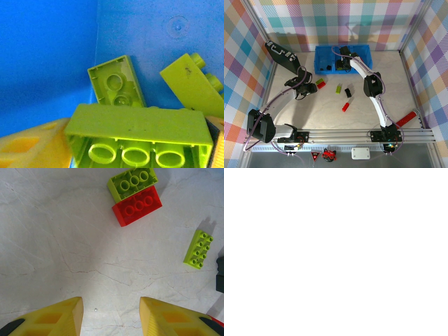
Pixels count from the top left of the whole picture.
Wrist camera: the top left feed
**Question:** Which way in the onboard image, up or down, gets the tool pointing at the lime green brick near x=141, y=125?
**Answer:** Up

